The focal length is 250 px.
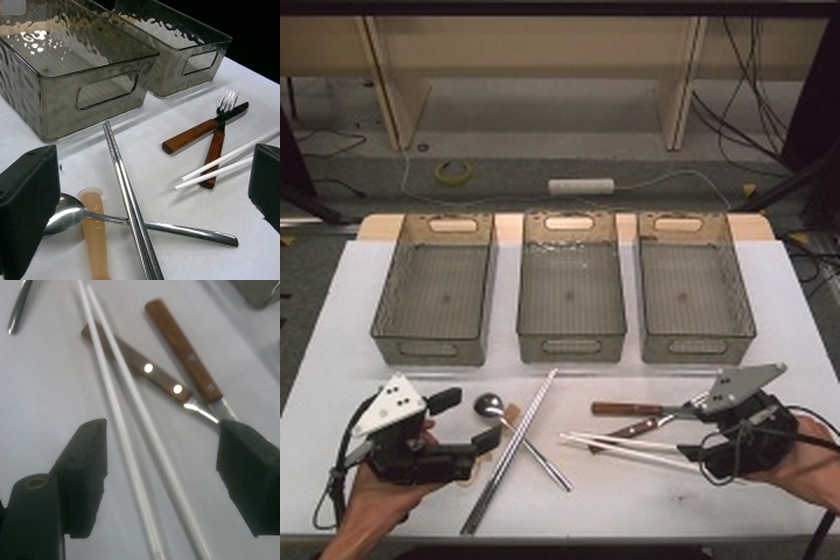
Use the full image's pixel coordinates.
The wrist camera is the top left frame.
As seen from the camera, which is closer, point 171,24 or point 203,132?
point 203,132

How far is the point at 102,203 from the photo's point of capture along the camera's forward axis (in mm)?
206

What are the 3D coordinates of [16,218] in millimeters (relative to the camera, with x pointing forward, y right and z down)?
(65, -32, 21)

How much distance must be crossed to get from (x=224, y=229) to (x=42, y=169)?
19.7 centimetres

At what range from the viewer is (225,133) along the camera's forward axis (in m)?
0.345

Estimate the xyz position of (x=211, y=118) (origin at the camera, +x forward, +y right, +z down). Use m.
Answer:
(0.365, 0.103, -0.031)

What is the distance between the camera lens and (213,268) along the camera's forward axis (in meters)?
0.200

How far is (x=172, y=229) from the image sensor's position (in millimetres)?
204

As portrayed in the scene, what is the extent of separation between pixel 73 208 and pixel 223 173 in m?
0.173

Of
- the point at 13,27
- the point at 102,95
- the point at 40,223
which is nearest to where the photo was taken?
the point at 40,223

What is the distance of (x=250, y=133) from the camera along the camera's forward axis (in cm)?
35.9

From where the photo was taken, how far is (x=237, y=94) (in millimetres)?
402

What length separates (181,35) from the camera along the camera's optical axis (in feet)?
1.575

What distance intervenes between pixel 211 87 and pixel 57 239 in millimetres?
352

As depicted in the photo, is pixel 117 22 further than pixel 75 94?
Yes

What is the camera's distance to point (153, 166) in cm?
26.8

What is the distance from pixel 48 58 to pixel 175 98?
0.664 feet

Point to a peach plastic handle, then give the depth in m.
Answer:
[95,232], 0.186 m

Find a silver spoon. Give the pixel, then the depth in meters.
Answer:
[69, 213], 0.188 meters
